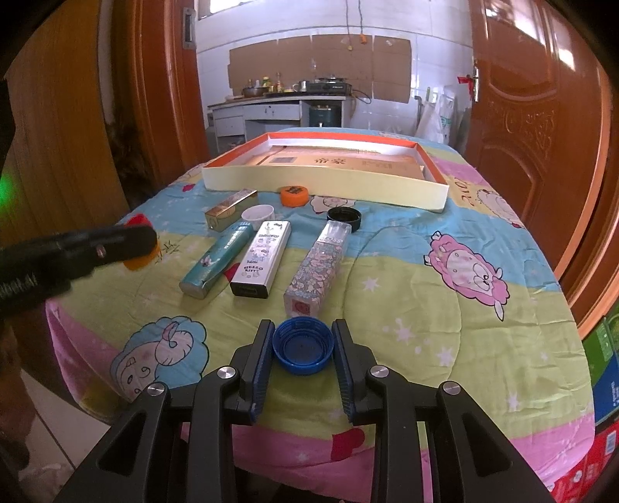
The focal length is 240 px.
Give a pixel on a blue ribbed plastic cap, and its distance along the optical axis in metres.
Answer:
[303, 346], 0.116 metres

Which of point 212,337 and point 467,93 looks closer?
point 212,337

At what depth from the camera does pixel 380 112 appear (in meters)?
1.76

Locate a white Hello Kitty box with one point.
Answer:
[261, 259]

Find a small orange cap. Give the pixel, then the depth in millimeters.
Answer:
(294, 195), 240 millimeters

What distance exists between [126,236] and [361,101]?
2.26m

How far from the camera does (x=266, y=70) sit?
1.76m

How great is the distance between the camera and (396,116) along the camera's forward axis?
173.7 centimetres

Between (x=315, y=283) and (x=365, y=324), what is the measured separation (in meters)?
0.04

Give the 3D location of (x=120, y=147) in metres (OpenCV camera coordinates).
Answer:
(-0.281, -0.179, 0.247)

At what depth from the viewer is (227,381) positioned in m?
0.07

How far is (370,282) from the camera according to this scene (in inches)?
6.13

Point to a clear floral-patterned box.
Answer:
(317, 266)

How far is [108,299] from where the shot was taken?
0.486 ft

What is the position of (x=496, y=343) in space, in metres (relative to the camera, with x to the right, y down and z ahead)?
(0.121, 0.050, 0.109)

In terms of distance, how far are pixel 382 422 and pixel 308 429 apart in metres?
0.05

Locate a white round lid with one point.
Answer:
(258, 213)

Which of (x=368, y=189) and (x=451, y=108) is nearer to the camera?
(x=368, y=189)

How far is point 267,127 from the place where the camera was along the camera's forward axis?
6.496 feet

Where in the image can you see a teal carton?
(218, 261)

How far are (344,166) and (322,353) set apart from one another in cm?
28.3

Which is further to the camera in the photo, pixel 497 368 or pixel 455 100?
pixel 455 100

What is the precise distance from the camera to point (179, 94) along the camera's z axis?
0.963 ft
